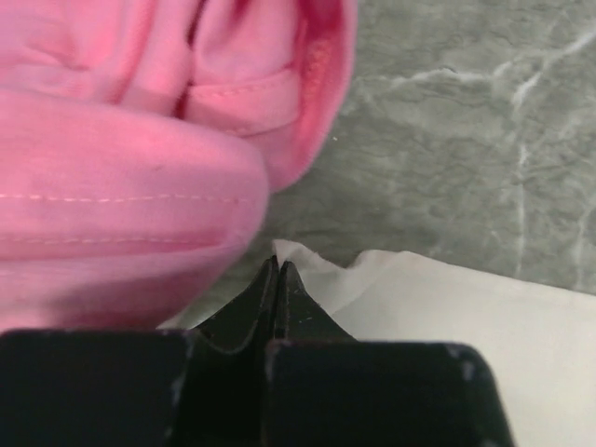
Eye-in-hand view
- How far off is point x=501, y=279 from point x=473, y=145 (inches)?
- 3 in
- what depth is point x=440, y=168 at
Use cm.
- 18 cm
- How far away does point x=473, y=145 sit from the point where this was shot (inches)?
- 7 in
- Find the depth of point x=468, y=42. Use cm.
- 18 cm
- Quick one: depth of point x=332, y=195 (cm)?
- 18 cm
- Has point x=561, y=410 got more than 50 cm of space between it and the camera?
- No
